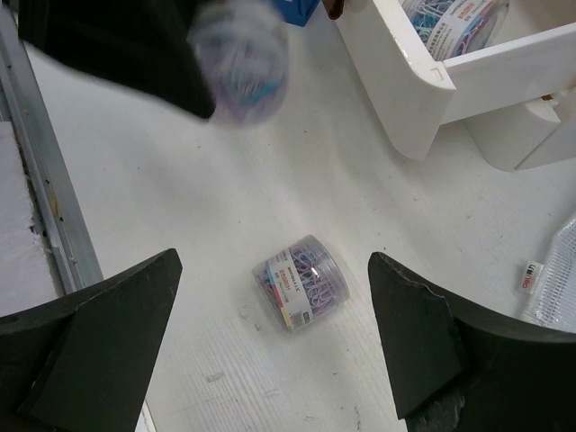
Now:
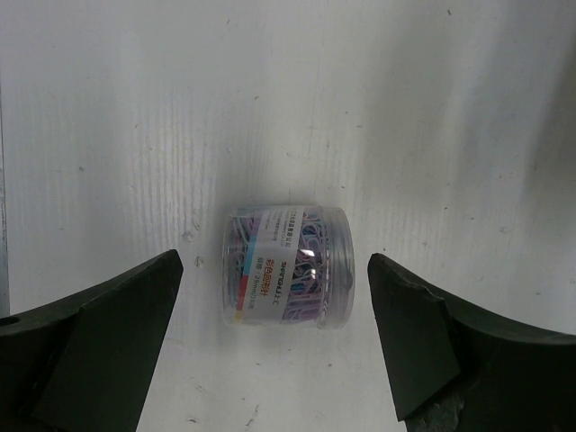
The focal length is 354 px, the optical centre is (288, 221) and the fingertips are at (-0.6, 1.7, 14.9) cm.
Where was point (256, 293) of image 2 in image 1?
[284, 291]
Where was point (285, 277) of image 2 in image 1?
[294, 275]
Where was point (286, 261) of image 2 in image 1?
[289, 266]
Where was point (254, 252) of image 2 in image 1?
[271, 272]
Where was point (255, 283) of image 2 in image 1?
[280, 285]
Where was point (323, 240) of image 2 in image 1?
[306, 252]
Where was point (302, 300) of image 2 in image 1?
[315, 287]
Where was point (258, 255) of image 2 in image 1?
[274, 271]
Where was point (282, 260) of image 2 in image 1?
[287, 267]
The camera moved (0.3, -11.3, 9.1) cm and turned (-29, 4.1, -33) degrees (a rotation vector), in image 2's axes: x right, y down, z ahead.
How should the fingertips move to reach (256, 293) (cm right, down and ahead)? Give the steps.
In image 1: (284, 291)
Lens distortion: small
Corrected for the turn = (284, 291) rotated by (29, -4.1, 33) degrees = (273, 95)
Disparity in y = 95 − 293 = -198 px
Pixels from centre = 95 − 221 = -126 px
Depth = (focal length × move down − pixels from centre × move ahead) ÷ disparity = (354 × (-11.3) − (-126) × 9.1) ÷ (-198) = (-4000.2 − (-1146.6)) ÷ (-198) = -2853.6 ÷ (-198) = 14.4 cm
Right of the camera = (x − centre x) × depth ÷ focal length = (256 − 288) × 14.4 ÷ 354 = -1.3 cm
Down from the camera = (y − centre y) × depth ÷ focal length = (293 − 221) × 14.4 ÷ 354 = 2.9 cm
Offset = (right, down, depth) − fingertips = (-1.3, 2.9, 14.4) − (-0.6, 1.7, 14.9) = (-0.7, 1.2, -0.5) cm
Between the fingers? yes
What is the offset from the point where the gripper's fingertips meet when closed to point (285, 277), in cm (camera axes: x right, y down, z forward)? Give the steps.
In image 1: (294, 275)
Lens distortion: small
Corrected for the turn = (294, 275) rotated by (29, -4.1, 33) degrees = (290, 87)
Disparity in y = 87 − 277 = -190 px
Pixels from centre = 87 − 221 = -134 px
Depth = (focal length × move down − pixels from centre × move ahead) ÷ disparity = (354 × (-11.3) − (-134) × 9.1) ÷ (-190) = (-4000.2 − (-1219.4)) ÷ (-190) = -2780.8 ÷ (-190) = 14.6 cm
Right of the camera = (x − centre x) × depth ÷ focal length = (285 − 288) × 14.6 ÷ 354 = -0.1 cm
Down from the camera = (y − centre y) × depth ÷ focal length = (277 − 221) × 14.6 ÷ 354 = 2.3 cm
Offset = (right, down, depth) − fingertips = (-0.1, 2.3, 14.6) − (-0.6, 1.7, 14.9) = (0.5, 0.6, -0.3) cm
Between the fingers? yes
